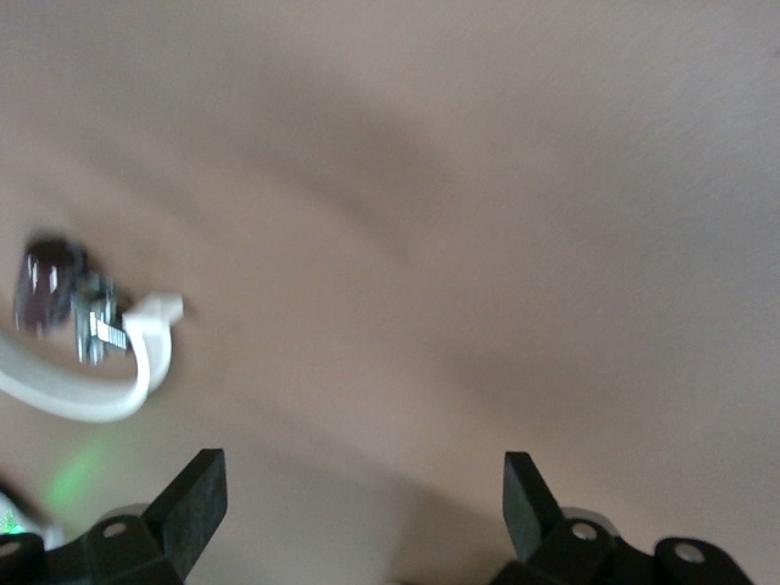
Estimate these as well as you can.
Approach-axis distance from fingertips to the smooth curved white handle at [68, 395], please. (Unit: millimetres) 168 mm
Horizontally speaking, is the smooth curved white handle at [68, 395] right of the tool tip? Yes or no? no
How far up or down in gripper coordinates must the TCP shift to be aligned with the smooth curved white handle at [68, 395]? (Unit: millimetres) 22 mm down
